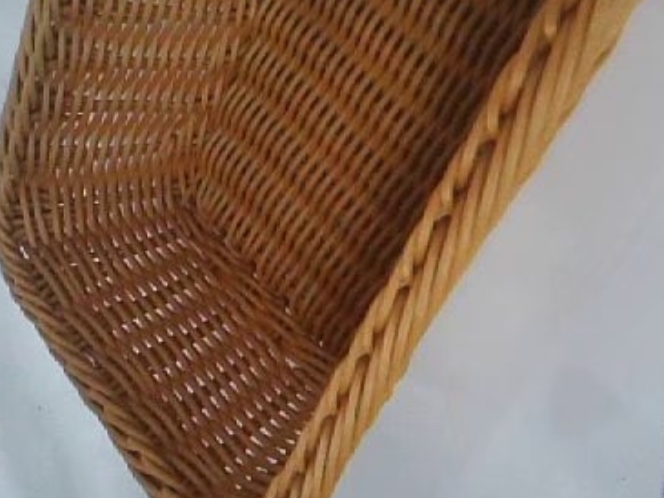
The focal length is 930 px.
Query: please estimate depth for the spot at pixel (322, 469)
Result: 26.4 cm
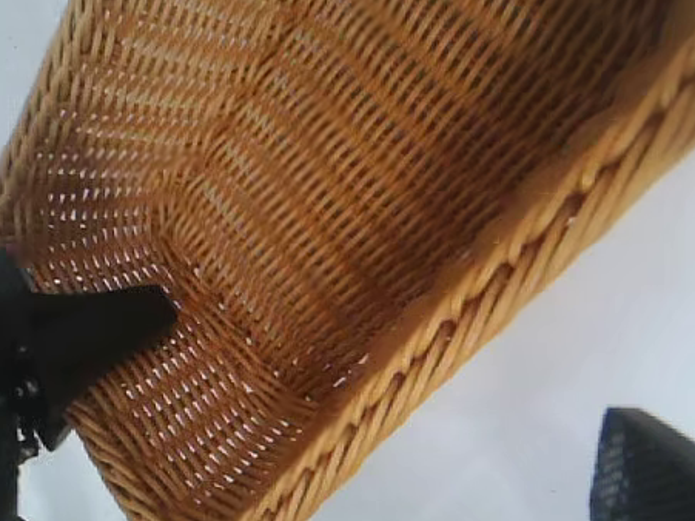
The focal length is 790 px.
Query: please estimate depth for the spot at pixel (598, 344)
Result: 28.3 cm
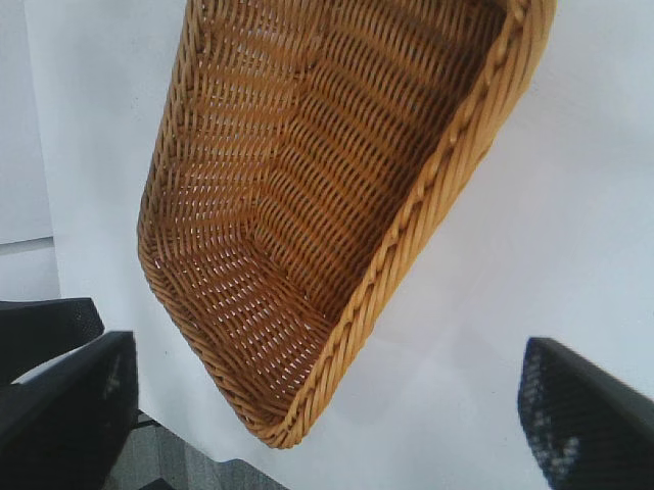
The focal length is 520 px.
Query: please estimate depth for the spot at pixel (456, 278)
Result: 30.3 cm
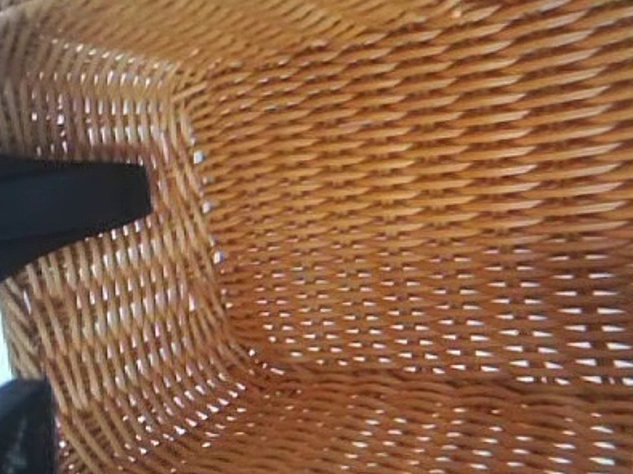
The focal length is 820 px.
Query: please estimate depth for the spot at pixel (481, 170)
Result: 26.4 cm
